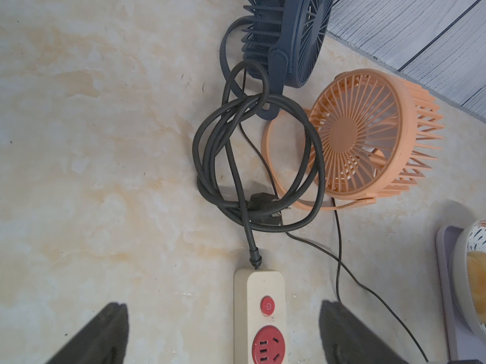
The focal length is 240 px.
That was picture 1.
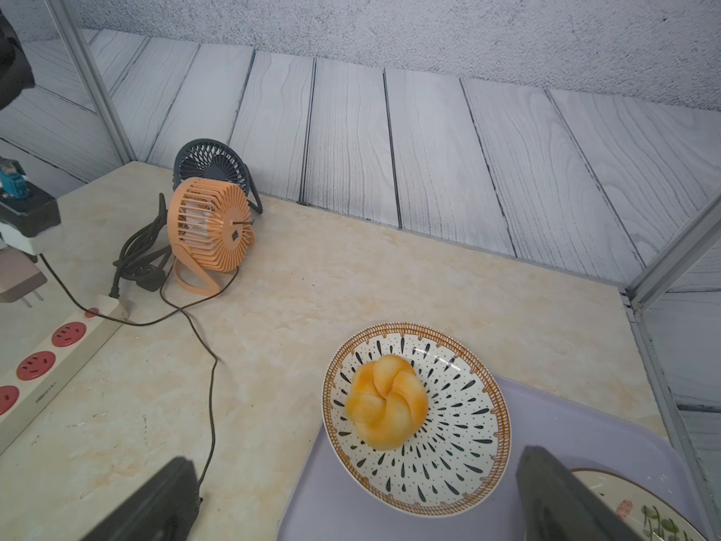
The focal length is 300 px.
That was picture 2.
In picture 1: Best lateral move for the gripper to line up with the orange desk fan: right.
